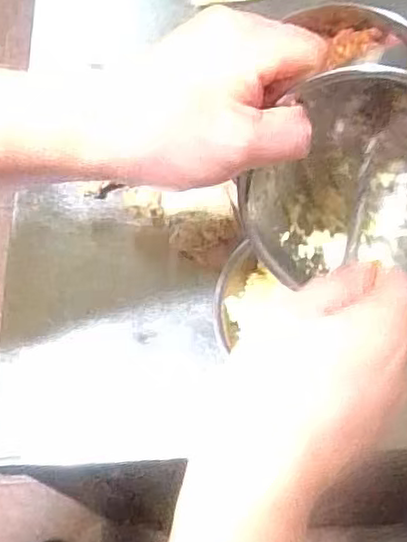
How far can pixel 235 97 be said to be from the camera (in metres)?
0.30

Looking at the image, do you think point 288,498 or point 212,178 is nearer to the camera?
point 288,498

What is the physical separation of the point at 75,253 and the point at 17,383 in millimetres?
116

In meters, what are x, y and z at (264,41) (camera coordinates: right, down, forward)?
(0.028, -0.104, 0.305)

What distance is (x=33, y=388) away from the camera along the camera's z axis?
1.634 feet

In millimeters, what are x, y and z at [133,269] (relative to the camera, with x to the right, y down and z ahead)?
(-57, -1, 541)

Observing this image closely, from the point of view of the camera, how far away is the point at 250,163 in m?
0.32

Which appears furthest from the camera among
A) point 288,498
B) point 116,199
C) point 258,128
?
point 116,199

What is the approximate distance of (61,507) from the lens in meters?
1.22

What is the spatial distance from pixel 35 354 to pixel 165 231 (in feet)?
0.46

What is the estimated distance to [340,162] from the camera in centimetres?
42.2

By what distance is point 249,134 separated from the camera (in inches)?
12.17

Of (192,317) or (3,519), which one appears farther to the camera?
(3,519)

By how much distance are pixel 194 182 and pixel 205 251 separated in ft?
0.67

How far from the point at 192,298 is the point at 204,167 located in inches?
8.48

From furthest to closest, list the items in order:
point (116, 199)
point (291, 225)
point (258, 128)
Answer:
1. point (116, 199)
2. point (291, 225)
3. point (258, 128)

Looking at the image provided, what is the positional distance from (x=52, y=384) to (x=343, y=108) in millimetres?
286

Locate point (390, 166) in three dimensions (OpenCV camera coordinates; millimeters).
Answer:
(116, -65, 412)

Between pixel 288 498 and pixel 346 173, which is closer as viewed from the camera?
pixel 288 498

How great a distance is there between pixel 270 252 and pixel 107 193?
0.23 metres

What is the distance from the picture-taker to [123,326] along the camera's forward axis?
51.9 centimetres

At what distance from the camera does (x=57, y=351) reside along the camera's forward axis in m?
0.51

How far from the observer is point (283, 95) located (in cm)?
32.2
